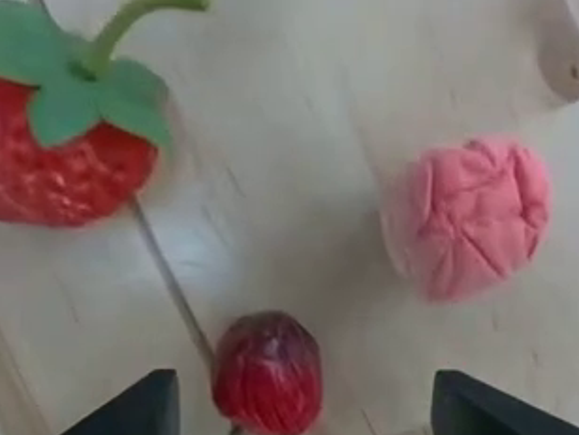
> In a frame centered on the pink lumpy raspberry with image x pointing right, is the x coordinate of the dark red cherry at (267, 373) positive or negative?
negative
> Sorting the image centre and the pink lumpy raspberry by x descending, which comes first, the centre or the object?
the object
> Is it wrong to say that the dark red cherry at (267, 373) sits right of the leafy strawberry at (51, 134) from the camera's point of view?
no
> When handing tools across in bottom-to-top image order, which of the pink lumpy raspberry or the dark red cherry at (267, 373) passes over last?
the pink lumpy raspberry
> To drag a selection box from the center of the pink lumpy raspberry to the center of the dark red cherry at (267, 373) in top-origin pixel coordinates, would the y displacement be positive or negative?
positive
